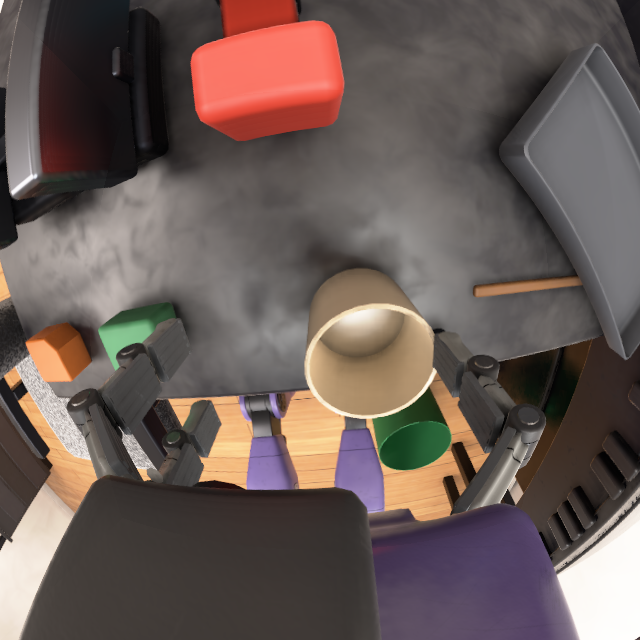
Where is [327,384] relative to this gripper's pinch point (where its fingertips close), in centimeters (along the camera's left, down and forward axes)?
(-0.8, 1.7, 3.2)

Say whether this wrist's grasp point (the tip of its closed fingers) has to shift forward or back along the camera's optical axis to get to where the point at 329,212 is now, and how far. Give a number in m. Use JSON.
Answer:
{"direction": "forward", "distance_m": 0.039}

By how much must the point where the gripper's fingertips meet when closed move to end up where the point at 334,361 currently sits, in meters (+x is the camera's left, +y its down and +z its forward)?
(-0.014, 0.007, 0.066)

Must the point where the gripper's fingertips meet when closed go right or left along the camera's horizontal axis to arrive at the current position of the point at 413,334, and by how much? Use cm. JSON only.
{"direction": "right", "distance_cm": 6.8}

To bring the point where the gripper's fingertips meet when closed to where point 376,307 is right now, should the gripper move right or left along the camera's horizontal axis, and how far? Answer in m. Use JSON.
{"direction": "right", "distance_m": 0.031}

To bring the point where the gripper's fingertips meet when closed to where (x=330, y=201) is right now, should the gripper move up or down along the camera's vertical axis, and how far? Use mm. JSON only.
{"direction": "up", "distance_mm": 104}

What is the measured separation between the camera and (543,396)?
2.225 ft

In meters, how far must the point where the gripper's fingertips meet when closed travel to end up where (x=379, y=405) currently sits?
0.058

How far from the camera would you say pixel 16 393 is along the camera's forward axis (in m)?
0.520

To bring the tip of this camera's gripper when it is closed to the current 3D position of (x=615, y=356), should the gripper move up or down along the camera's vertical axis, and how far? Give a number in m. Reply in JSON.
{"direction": "down", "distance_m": 0.039}

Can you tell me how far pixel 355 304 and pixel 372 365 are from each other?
0.292 ft

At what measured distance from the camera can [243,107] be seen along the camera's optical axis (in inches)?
3.43

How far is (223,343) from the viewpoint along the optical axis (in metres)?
0.234

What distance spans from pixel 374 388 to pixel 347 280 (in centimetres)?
7.6

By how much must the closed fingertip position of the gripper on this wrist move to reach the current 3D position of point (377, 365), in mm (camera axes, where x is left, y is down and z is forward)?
(-47, 11, 65)

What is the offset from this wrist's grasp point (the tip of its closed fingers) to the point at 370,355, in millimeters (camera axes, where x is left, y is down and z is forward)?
(-44, 5, 81)

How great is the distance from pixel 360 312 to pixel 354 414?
0.079 metres

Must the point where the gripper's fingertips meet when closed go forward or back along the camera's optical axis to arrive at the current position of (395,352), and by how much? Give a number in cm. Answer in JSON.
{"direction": "forward", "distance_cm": 6.3}

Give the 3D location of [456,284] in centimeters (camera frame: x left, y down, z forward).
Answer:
(-10.7, -2.8, 21.1)

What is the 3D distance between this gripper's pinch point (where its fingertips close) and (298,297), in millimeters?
77
